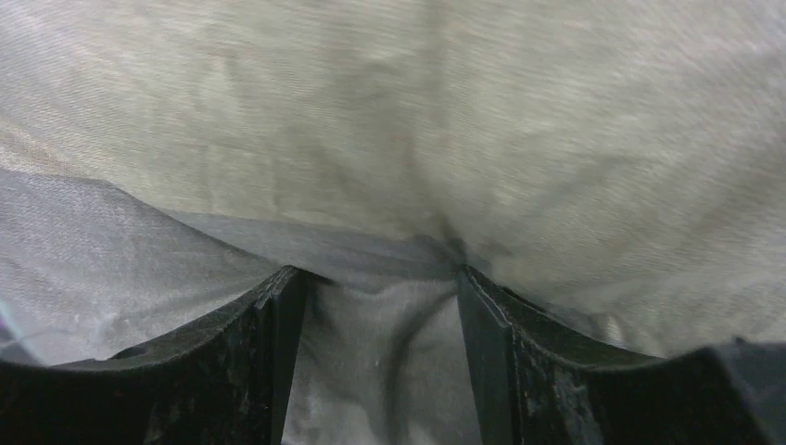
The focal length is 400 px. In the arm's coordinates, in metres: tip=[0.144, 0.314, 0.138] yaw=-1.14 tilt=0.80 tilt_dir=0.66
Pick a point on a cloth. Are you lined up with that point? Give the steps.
Cloth: pixel (389, 121)
Where the gripper would land, going straight down: (381, 276)
Offset right in the image ≈ 0.009 m
Offset up in the image ≈ 0.053 m
Image right, in the arm's axes = (cos(yaw), sin(yaw)) = (cos(-1.14), sin(-1.14)) = (0.418, -0.909)
Image up, in the arm's axes = (-sin(yaw), cos(yaw)) = (0.909, 0.418)
Move = offset right × image right + offset up × image up = 0.009 × (0.418, -0.909) + 0.053 × (0.909, 0.418) = (0.052, 0.014) m
Goal = tip + move = (0.144, 0.314) + (0.052, 0.014) = (0.196, 0.328) m
Distance to move = √(0.052² + 0.014²) = 0.054 m
Lined up (within 0.02 m)? 0.054 ≥ 0.02, so no
